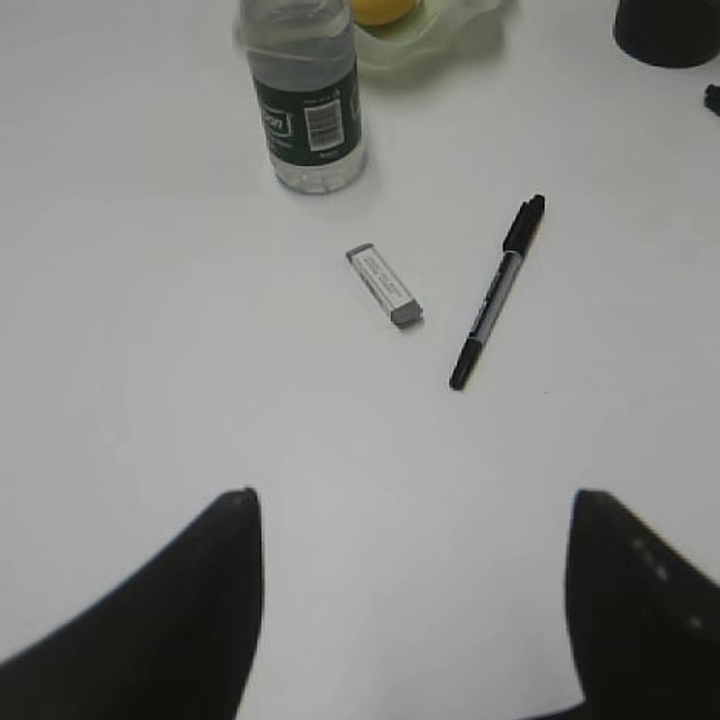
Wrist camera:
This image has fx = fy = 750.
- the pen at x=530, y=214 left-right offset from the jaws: 7 centimetres right.
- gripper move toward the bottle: 5 centimetres left, then 8 centimetres up, then 31 centimetres forward.
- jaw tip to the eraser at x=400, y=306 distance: 29 centimetres.
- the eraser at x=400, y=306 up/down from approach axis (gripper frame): 5 centimetres down.
